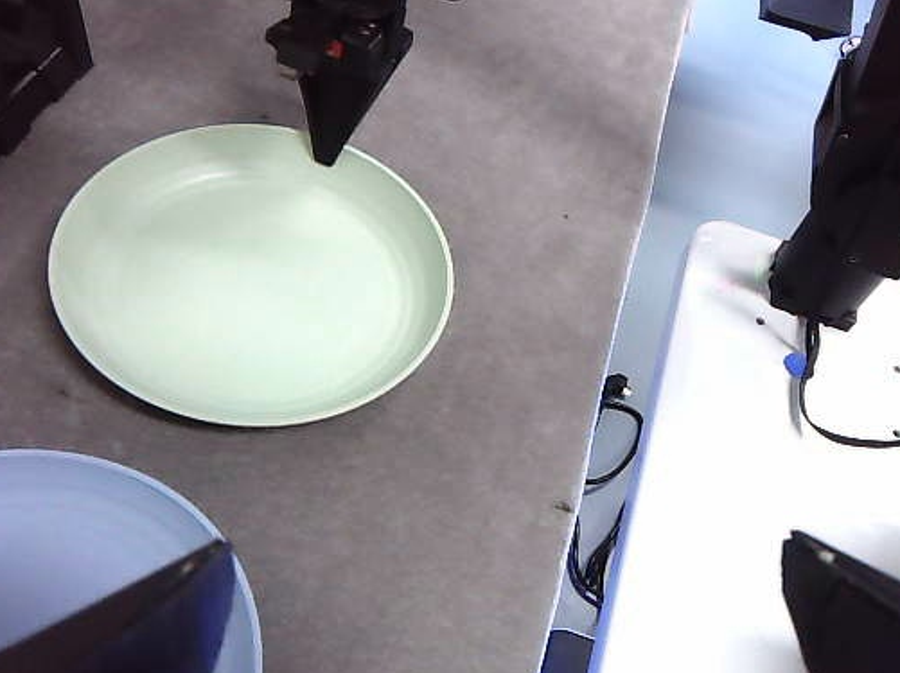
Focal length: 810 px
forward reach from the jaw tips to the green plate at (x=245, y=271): 332 millimetres.
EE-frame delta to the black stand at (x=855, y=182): Right: 187 millimetres, up: 26 millimetres, forward: 340 millimetres.
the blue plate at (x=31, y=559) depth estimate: 346 millimetres.
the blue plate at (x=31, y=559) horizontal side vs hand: Left.
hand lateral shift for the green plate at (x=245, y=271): Left: 146 millimetres.
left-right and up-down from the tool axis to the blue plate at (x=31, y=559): Left: 201 millimetres, down: 113 millimetres.
